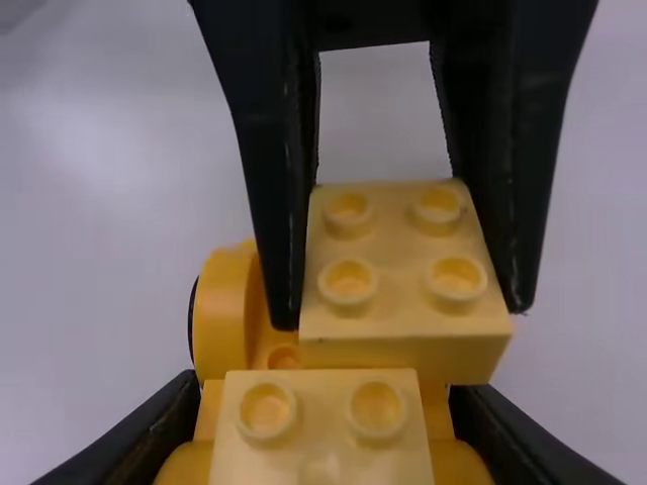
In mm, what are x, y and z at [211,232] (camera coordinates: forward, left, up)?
(144, 41, 5)

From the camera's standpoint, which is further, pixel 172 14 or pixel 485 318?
pixel 172 14

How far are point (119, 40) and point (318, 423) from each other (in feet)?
0.98

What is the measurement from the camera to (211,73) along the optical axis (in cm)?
22.4

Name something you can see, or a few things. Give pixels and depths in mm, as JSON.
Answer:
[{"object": "block", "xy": [405, 252], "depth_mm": 70}]

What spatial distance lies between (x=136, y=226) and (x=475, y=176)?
12.6 centimetres

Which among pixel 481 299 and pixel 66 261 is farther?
pixel 66 261

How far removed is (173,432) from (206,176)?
0.368 feet

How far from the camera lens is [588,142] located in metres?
0.16

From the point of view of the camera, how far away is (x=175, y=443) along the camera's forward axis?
0.252 feet

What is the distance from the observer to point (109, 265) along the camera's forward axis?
0.14 metres

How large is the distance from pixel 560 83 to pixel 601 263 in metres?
0.09

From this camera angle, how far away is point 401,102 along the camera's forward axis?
19.0 centimetres

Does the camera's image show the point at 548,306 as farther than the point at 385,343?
Yes

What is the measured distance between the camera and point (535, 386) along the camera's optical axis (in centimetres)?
10.0

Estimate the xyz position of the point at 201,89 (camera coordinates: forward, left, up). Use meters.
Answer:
(0.213, 0.066, 0.085)

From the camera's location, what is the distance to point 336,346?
0.209 feet

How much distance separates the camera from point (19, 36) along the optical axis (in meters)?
0.28
